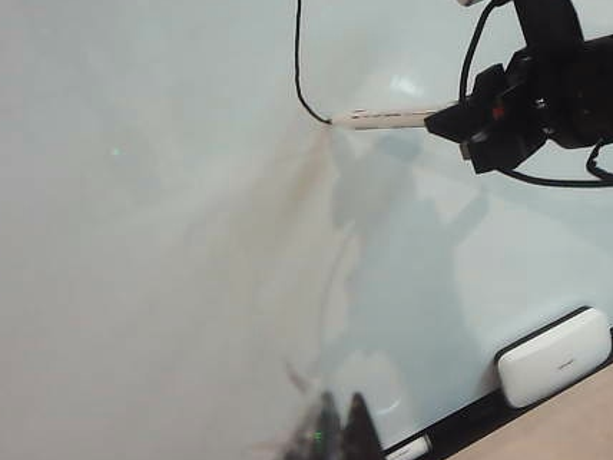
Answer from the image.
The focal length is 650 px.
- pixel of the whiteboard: <119, 171>
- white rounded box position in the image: <554, 356>
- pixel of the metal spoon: metal spoon not visible
